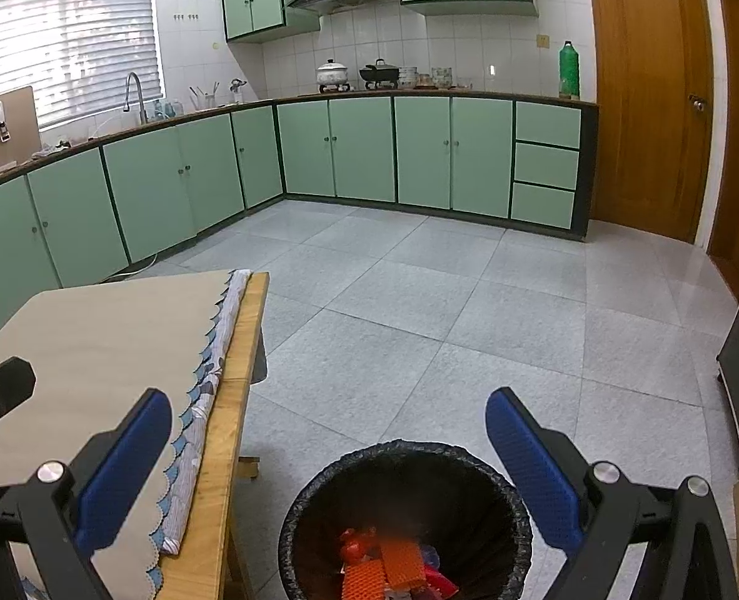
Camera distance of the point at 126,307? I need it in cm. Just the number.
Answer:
55.0
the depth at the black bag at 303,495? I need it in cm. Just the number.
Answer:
49.2
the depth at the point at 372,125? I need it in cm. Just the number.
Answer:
215.4
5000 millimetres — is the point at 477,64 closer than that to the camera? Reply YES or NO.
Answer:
YES
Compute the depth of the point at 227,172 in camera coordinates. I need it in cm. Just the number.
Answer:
220.6
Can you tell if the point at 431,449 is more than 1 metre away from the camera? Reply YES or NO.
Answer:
NO
